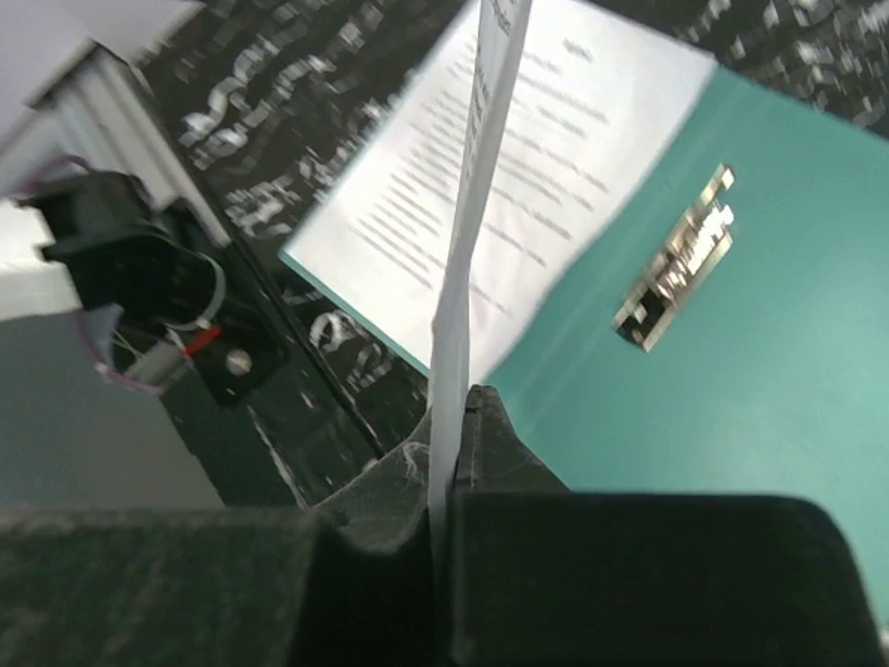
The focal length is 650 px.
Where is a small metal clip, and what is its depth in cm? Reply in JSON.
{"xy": [697, 243], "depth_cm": 43.9}
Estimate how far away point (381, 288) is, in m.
0.50
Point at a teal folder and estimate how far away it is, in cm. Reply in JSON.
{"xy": [848, 372], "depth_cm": 39.6}
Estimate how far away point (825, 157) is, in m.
0.43
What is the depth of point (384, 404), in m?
0.47
